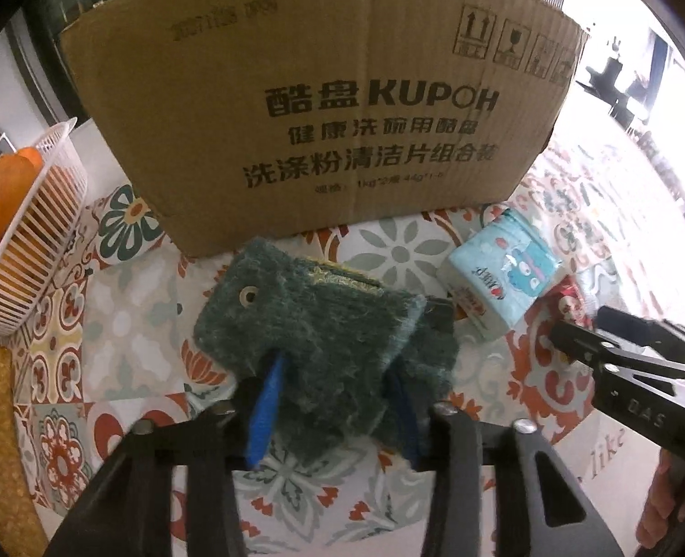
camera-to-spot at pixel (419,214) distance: 18.0 cm
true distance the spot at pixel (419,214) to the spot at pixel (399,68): 10.9 cm
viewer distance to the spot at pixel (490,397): 12.9 cm
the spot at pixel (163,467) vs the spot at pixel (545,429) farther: the spot at pixel (545,429)
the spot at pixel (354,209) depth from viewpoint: 15.6 cm
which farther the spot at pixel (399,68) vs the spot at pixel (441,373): the spot at pixel (441,373)
